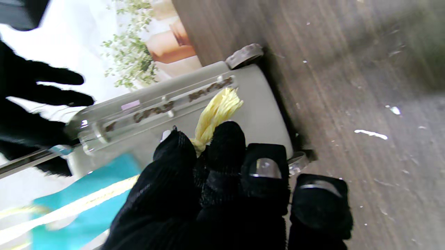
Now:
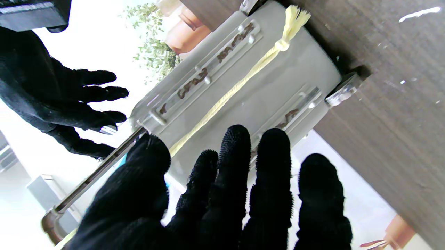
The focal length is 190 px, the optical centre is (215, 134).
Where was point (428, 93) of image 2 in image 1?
[357, 196]
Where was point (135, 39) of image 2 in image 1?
[114, 24]
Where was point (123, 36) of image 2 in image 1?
[100, 17]
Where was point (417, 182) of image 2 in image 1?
out of view
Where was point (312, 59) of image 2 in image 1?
[276, 129]
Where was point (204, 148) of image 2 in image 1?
hidden
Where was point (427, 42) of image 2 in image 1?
[369, 158]
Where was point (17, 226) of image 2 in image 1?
out of view
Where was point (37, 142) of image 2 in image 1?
out of view
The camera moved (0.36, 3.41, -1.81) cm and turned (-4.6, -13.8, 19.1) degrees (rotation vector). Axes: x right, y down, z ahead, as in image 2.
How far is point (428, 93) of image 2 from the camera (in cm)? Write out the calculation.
Match in image 1: (357, 196)
Lens distortion: too large to triangulate
Estimated depth ~ 19.8 cm
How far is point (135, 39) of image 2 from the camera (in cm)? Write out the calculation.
Match in image 1: (114, 24)
Lens distortion: small
Without the rotation = (114, 24) rotated by (4.6, 13.8, -19.1) degrees = (134, 47)
Shift in y = 47 - 39 = 8 px, too small to triangulate
Estimated depth ~ 52.9 cm
